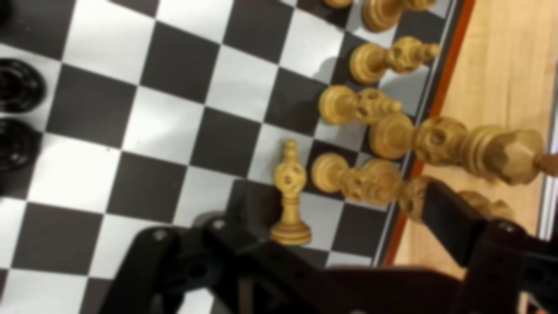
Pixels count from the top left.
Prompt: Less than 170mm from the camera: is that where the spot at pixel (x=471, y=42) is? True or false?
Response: false

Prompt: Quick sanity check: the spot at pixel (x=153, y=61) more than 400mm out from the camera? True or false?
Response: false

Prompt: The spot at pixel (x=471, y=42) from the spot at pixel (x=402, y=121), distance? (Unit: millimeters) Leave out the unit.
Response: 125

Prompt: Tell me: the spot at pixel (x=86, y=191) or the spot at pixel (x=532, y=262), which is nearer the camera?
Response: spot at pixel (x=532, y=262)

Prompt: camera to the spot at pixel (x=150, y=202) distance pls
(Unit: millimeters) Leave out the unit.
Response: 199

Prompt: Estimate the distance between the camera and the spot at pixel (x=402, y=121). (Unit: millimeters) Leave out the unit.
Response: 236

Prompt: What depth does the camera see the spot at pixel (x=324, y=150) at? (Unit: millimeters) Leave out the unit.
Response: 233

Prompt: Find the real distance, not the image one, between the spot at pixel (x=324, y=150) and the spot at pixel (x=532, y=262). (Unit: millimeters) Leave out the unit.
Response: 141

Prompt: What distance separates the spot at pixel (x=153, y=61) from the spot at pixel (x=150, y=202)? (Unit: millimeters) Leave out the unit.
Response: 85

